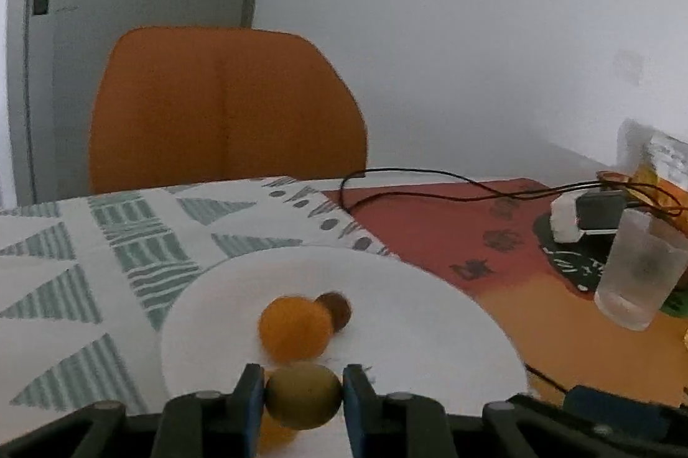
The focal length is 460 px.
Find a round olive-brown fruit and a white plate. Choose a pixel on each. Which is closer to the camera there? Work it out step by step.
Round olive-brown fruit: pixel (302, 393), depth: about 13.3 cm
White plate: pixel (419, 334), depth: about 29.9 cm
Depths: 13.3 < 29.9
Answer: round olive-brown fruit
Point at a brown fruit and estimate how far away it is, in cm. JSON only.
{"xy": [329, 301], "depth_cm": 29.6}
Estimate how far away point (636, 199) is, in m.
0.478
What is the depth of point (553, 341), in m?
0.345
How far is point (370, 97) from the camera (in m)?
1.132
